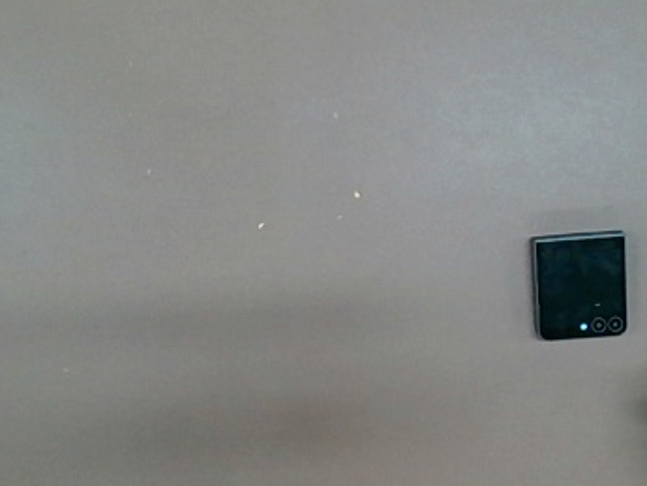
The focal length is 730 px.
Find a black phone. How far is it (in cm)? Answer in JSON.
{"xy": [580, 284], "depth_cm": 57.7}
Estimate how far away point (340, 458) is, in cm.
61.4
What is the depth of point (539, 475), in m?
0.61
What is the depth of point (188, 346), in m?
0.60
